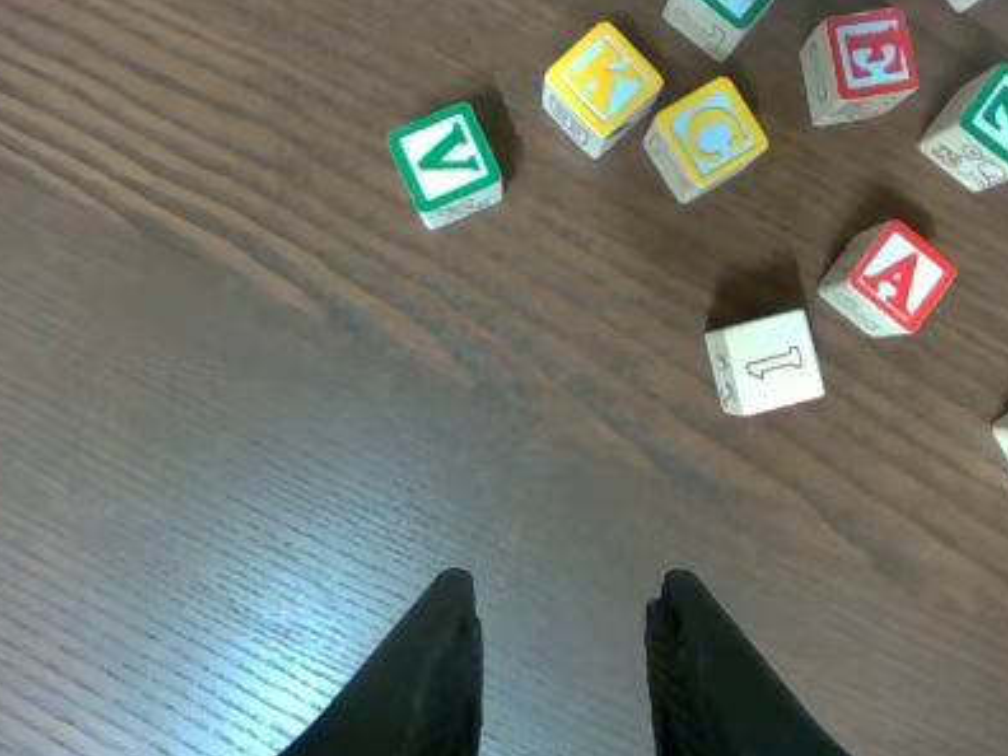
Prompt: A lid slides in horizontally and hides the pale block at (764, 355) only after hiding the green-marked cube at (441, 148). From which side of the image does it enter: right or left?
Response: left

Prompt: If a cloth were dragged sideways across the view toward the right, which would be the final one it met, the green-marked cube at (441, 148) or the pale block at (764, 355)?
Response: the pale block

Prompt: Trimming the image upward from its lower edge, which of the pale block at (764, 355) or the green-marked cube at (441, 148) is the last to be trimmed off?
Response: the green-marked cube

